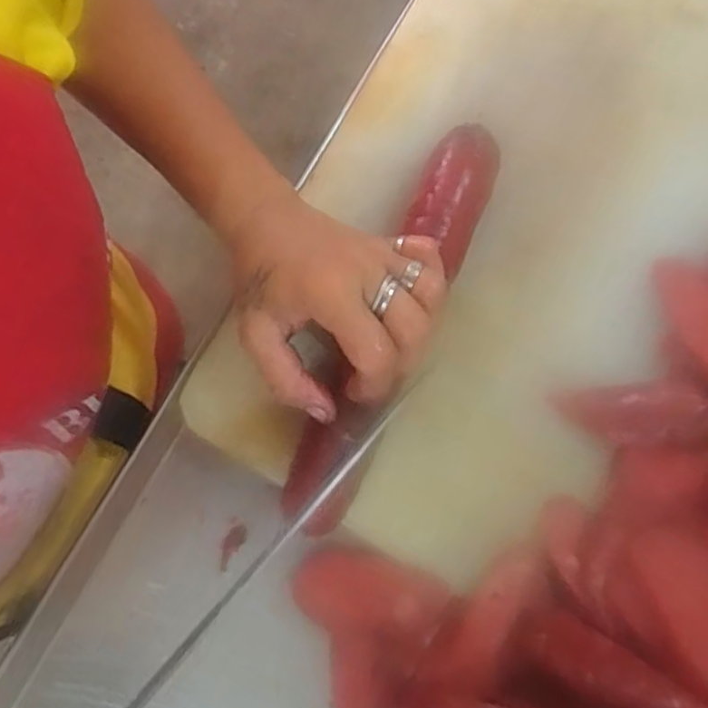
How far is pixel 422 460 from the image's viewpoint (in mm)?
382

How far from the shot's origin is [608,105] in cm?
42.4

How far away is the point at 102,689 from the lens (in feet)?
1.233

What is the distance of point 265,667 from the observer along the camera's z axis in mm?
381

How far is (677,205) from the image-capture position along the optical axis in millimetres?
413

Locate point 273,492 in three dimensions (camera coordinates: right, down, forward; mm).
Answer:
(-49, 72, 390)

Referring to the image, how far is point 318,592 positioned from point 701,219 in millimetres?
300

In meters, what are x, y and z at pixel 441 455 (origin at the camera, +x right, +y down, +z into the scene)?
(0.042, 0.048, 0.383)

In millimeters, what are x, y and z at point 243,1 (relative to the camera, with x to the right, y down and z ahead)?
(-244, -786, 1320)

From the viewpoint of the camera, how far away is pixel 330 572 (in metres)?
0.375

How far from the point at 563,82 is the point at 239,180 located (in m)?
0.230

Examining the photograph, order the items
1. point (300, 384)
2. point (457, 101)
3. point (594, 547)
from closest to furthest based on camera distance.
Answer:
1. point (300, 384)
2. point (594, 547)
3. point (457, 101)

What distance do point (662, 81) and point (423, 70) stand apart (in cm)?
15.3

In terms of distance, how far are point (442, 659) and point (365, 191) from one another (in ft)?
0.790

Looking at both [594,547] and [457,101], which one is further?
[457,101]

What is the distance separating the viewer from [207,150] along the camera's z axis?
33.3 cm

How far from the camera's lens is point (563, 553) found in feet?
1.207

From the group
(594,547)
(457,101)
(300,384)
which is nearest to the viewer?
(300,384)

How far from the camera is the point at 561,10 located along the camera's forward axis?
42.8 centimetres

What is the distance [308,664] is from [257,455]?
0.344 feet

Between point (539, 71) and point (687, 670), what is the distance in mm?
321

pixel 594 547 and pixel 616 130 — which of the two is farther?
pixel 616 130
